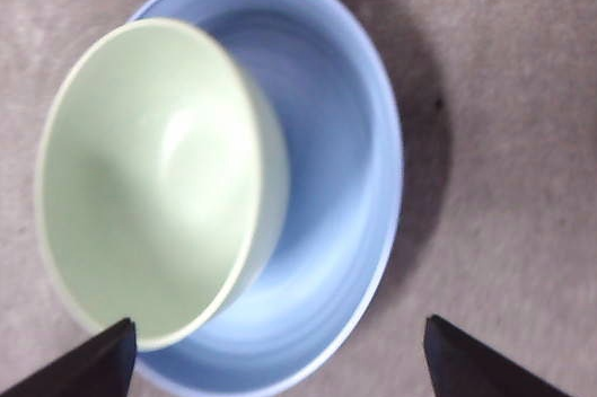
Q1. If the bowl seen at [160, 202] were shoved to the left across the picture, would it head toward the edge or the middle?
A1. the edge

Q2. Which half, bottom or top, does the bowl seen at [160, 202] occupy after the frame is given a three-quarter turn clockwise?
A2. bottom

